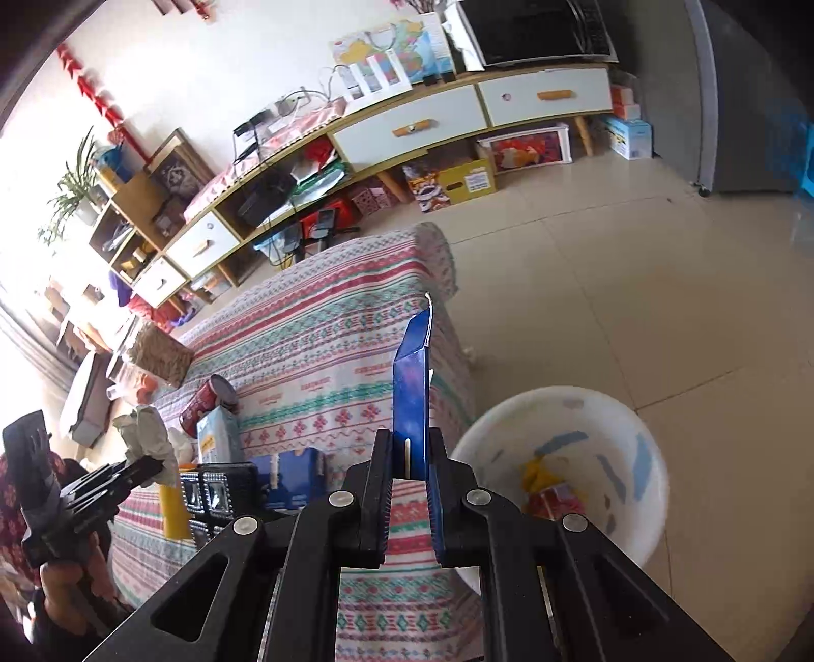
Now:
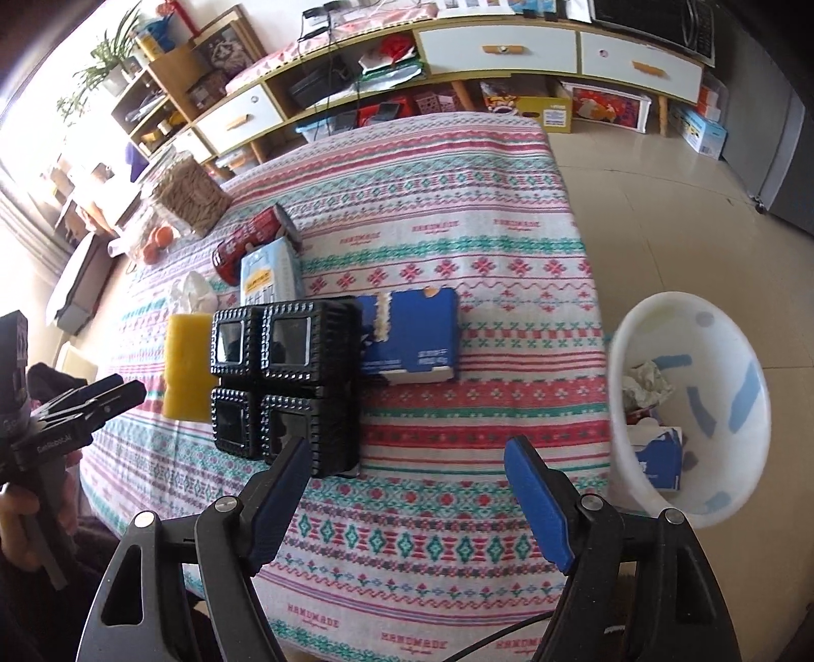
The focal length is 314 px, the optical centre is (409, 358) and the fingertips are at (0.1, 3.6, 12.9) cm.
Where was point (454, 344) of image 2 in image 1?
[315, 489]
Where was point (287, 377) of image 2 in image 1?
[221, 517]
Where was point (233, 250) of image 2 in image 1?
[190, 416]
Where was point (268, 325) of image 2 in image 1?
[206, 484]
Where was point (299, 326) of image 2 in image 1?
[219, 487]
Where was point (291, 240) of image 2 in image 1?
[227, 405]
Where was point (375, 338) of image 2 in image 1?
[271, 487]
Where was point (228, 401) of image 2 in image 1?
[198, 528]
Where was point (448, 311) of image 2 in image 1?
[308, 467]
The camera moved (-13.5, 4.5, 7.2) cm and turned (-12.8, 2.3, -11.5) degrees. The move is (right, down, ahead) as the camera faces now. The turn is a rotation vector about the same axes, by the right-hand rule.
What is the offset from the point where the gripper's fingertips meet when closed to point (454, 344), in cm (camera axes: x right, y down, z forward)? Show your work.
Same point in image 1: (315, 489)
Lens distortion: too large to triangulate
Depth ≈ 18.2 cm
Right of the camera = (x − centre x) × depth / focal length = (454 − 409) × 18.2 / 314 = 2.6 cm
Down from the camera = (y − centre y) × depth / focal length = (344 − 358) × 18.2 / 314 = -0.8 cm
Offset = (right, down, depth) − fingertips = (2.6, -0.8, 18.2) − (0.1, 3.6, 12.9) = (2.5, -4.4, 5.3) cm
Would the fingertips close on that exact spot? no
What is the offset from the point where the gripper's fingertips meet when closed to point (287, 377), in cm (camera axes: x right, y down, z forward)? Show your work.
Same point in image 1: (221, 517)
Lens distortion: too large to triangulate
Depth ≈ 16.8 cm
Right of the camera ≈ -6.9 cm
Down from the camera ≈ 1.1 cm
Offset = (right, down, depth) − fingertips = (-6.9, 1.1, 16.8) − (0.1, 3.6, 12.9) = (-7.0, -2.5, 3.9) cm
Would the fingertips close on that exact spot? no
